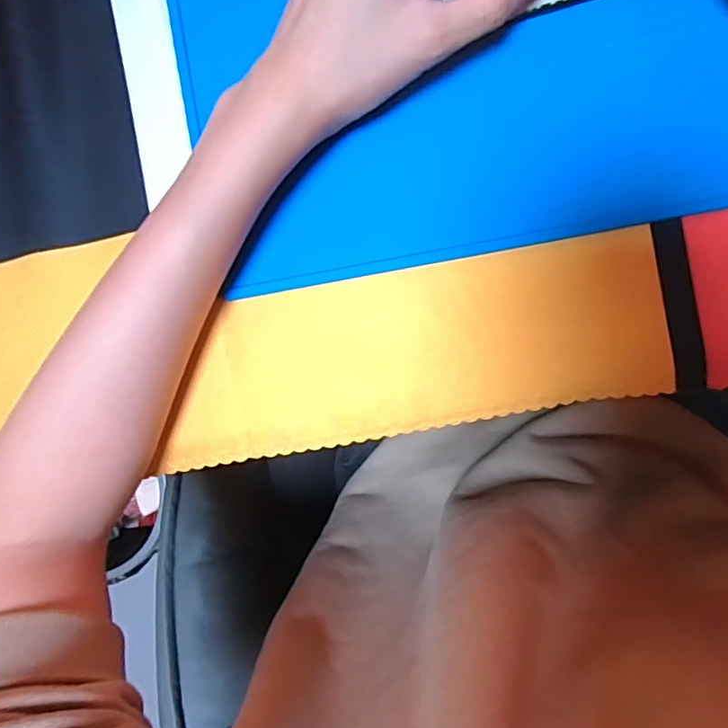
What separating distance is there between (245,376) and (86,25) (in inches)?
7.77

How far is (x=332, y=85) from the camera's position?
0.755 feet

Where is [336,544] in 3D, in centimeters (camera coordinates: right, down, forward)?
(-1.7, 12.3, 37.1)

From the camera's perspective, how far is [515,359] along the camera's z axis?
0.854 feet

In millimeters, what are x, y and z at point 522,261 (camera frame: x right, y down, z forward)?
(78, -49, 257)

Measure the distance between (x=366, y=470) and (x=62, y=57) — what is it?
0.323 metres

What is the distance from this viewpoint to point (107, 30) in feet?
0.948

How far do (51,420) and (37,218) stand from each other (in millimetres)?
128

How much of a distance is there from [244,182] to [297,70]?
51 mm

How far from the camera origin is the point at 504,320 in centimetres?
26.0

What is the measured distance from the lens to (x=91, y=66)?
290 mm

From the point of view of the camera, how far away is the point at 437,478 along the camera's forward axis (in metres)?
0.413

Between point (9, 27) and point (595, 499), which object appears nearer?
point (9, 27)

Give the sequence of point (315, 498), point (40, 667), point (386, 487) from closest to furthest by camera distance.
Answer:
point (40, 667), point (386, 487), point (315, 498)

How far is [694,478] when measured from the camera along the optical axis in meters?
0.375

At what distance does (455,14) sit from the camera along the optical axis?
0.223m

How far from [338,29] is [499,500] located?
0.853 ft

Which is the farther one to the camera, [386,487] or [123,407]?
[386,487]

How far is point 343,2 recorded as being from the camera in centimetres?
22.1

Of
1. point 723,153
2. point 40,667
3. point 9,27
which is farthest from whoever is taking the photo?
point 9,27

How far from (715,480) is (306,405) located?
1.014 ft

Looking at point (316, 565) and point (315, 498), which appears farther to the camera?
point (315, 498)

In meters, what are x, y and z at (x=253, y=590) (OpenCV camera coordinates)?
(-0.092, 0.194, 0.471)
